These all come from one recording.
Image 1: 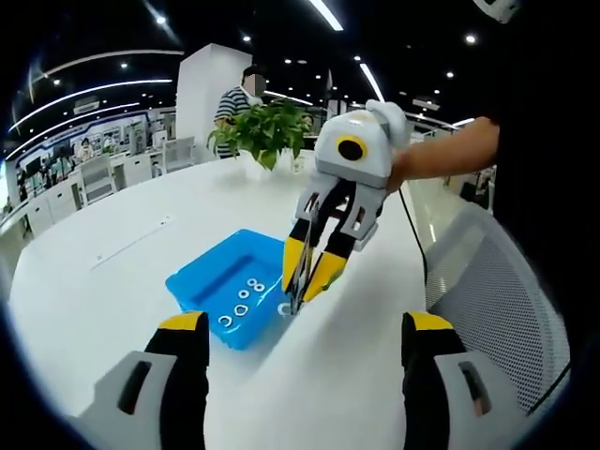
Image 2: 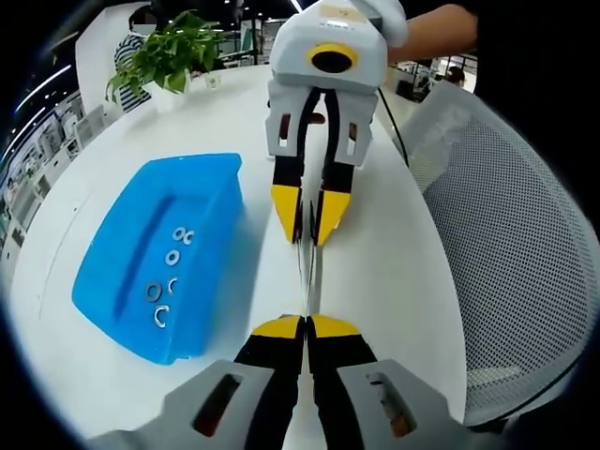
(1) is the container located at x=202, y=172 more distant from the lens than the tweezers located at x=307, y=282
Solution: Yep.
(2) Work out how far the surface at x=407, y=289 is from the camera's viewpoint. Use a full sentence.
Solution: Looking through the camera, the surface at x=407, y=289 is about 0.143 meters away.
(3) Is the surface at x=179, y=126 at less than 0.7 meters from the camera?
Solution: Yep.
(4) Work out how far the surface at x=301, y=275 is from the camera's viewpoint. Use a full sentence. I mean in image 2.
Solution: The surface at x=301, y=275 sits 0.151 meters from the camera.
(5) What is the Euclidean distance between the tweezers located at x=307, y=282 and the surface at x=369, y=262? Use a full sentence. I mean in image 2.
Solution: The real-world distance between the tweezers located at x=307, y=282 and the surface at x=369, y=262 is approximately 0.056 meters.
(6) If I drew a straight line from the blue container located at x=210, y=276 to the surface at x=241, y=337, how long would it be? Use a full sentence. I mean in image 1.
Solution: From the blue container located at x=210, y=276 to the surface at x=241, y=337 it is 0.123 meters.
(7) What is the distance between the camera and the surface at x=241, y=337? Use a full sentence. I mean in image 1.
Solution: The estimated depth of the surface at x=241, y=337 from the camera is 0.178 meters.
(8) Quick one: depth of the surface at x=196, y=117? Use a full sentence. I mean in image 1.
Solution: The image puts the surface at x=196, y=117 at a depth of 2.513 meters.
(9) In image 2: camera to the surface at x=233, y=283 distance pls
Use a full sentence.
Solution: Measured from the camera, the surface at x=233, y=283 is 0.143 meters away.
